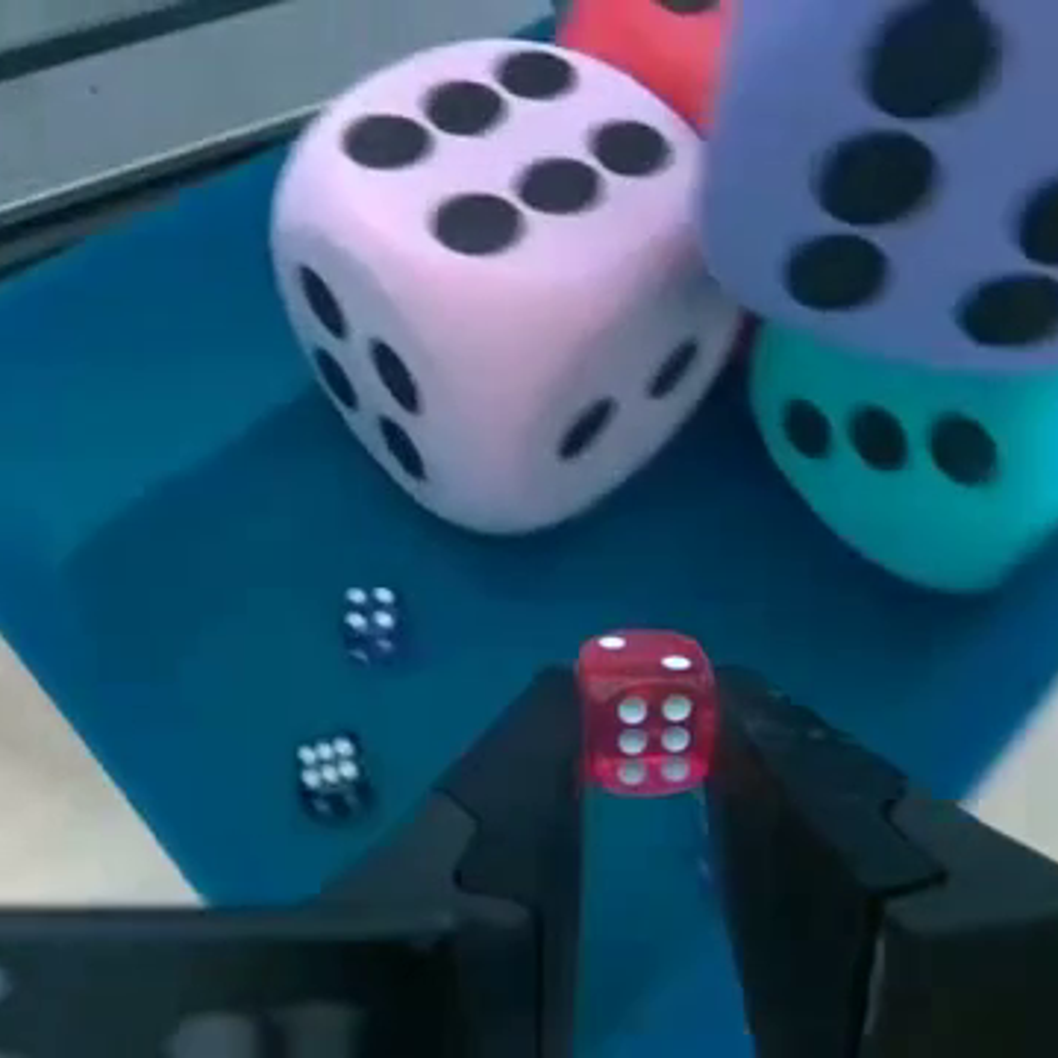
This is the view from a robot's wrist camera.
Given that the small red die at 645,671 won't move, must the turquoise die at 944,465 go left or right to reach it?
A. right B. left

B.

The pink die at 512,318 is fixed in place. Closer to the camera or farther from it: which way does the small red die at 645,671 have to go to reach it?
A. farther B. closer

A.

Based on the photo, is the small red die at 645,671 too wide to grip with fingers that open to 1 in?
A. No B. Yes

A.

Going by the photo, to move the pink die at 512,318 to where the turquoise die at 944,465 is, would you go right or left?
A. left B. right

B.

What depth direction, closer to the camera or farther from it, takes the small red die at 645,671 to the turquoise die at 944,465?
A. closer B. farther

B.

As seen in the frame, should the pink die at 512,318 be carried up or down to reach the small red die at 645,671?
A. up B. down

B.

